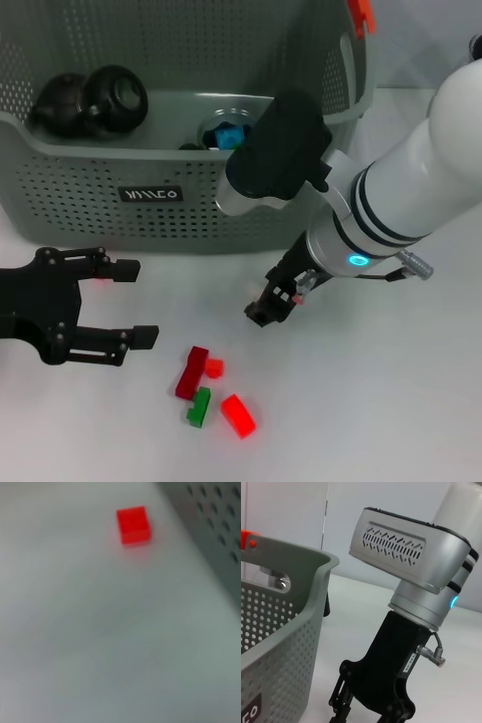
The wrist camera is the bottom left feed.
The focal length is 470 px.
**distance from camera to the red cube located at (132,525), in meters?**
0.245

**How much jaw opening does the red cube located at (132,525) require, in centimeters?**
1.6

